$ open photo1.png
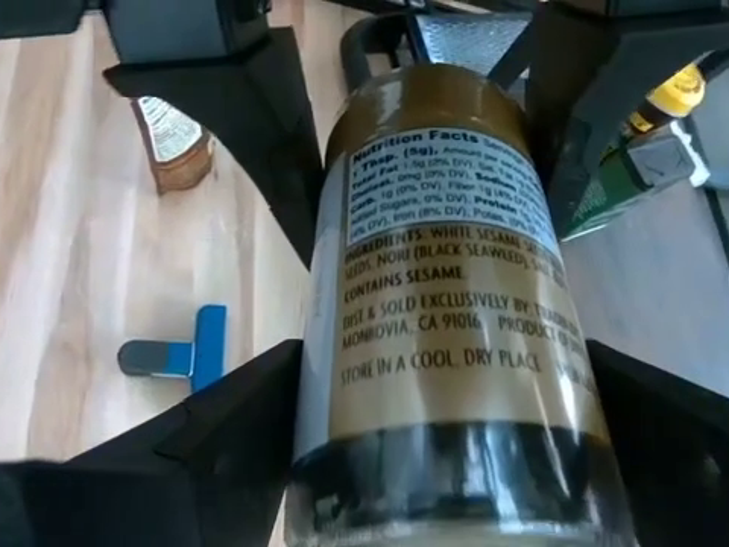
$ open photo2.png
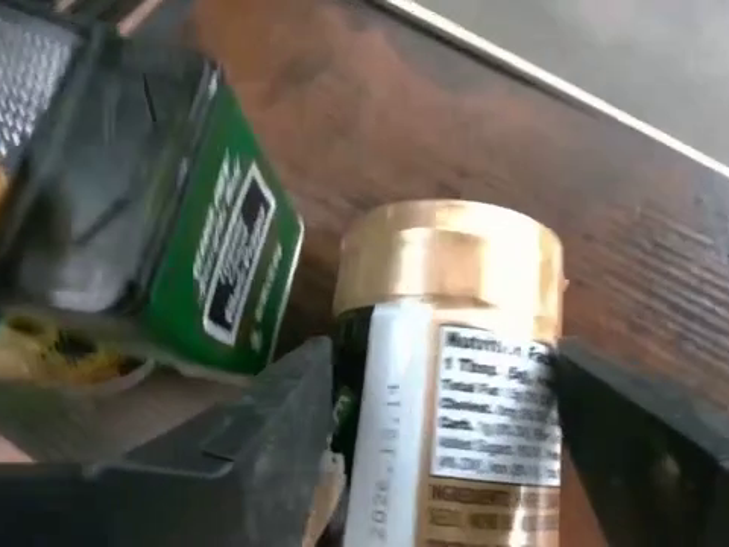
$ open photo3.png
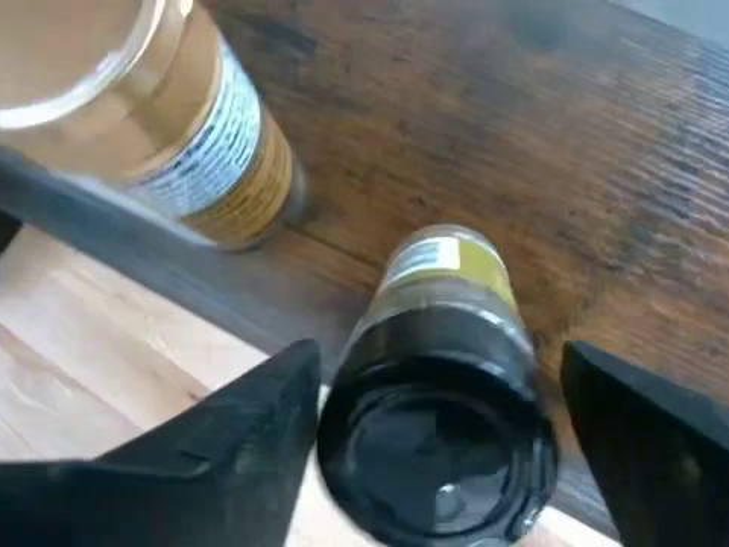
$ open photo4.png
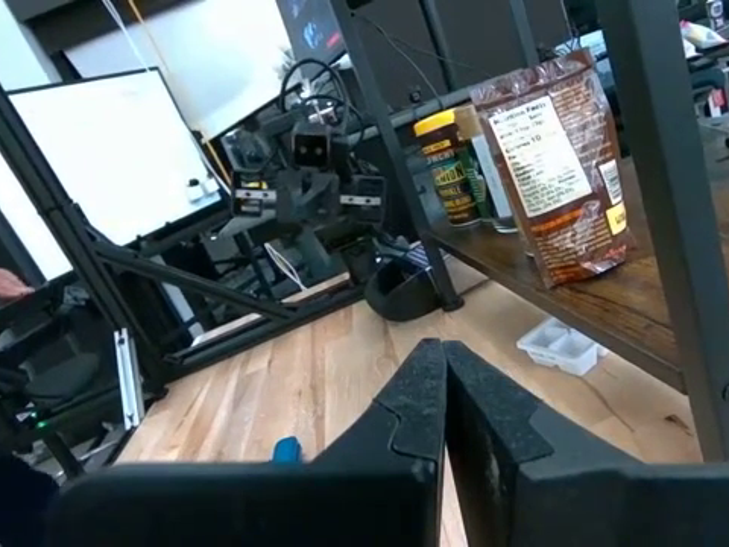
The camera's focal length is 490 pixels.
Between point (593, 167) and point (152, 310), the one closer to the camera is point (593, 167).
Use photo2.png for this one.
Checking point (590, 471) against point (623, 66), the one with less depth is point (590, 471).
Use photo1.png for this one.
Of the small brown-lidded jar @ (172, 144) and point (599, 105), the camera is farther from the small brown-lidded jar @ (172, 144).
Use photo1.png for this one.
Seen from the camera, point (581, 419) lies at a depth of 0.072 m.
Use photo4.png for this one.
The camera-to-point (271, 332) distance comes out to 0.780 m.
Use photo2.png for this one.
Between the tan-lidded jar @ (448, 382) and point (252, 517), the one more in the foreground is point (252, 517).
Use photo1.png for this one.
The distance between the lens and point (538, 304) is 0.080 m.
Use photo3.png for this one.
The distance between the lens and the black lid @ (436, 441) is 0.083 m.
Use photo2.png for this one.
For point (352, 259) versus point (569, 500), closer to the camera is point (352, 259).
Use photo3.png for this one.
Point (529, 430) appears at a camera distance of 0.080 m.
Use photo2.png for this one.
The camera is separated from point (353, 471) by 0.091 m.
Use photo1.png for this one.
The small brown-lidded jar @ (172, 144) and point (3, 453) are 0.217 m apart.
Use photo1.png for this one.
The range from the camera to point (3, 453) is 0.305 m.
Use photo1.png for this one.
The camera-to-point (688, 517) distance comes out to 0.068 m.
